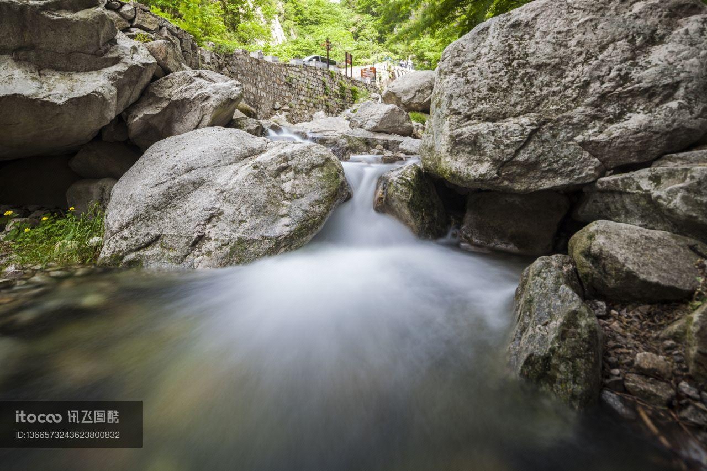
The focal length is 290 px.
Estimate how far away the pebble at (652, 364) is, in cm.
177.2
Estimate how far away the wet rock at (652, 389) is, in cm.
169.9
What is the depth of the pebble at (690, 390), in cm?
161.3
